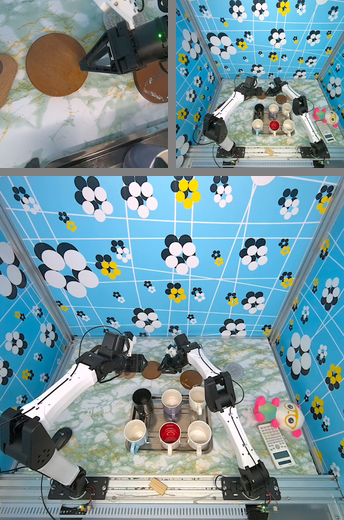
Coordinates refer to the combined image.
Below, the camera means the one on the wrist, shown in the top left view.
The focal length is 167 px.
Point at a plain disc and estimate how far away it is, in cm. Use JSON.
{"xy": [55, 65], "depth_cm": 29.7}
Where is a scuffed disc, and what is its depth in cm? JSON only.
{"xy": [156, 84], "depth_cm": 35.0}
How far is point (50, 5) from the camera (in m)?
0.331
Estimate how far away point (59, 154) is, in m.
0.276
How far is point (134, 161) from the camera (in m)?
0.272
